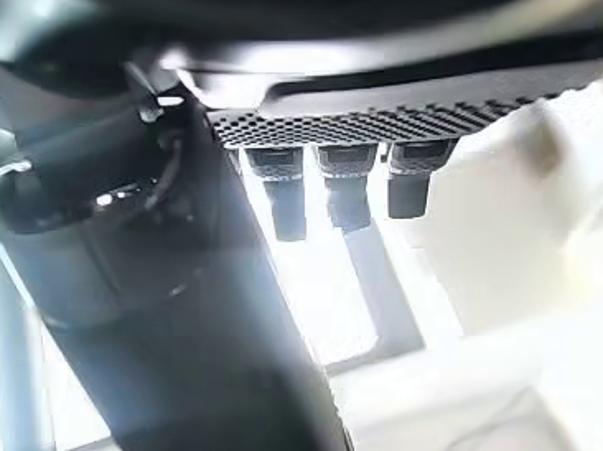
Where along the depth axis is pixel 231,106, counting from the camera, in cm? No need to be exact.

6 cm

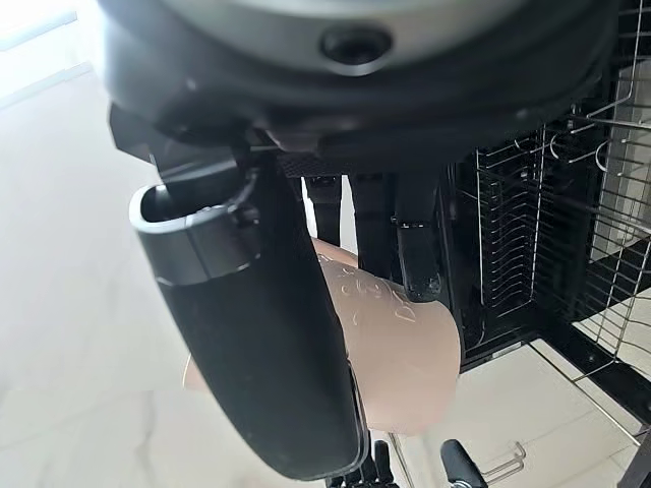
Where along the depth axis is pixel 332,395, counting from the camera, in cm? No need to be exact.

8 cm

